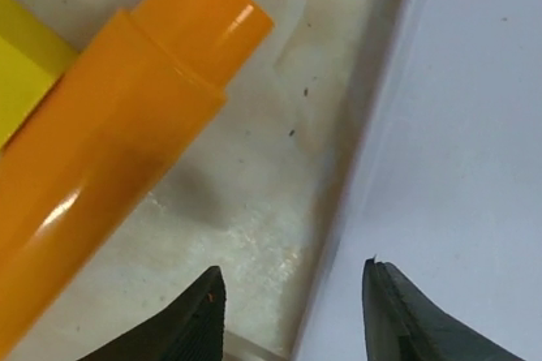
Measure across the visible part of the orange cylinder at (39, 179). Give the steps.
True span ~ 3.0 cm
Edges: (4, 149), (105, 235)
Span in pixels = sqrt((105 - 4)**2 + (235 - 149)**2) = 133 px
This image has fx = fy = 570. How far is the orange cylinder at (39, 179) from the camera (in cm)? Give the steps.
Depth = focal length * true span / span in pixels = 570 * 3.0 / 133 = 12.9 cm
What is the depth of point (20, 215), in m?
0.13
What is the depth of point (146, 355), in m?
0.09
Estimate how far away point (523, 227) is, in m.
0.17
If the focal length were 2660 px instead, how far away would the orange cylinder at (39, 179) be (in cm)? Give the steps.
Depth = focal length * true span / span in pixels = 2660 * 3.0 / 133 = 60.0 cm
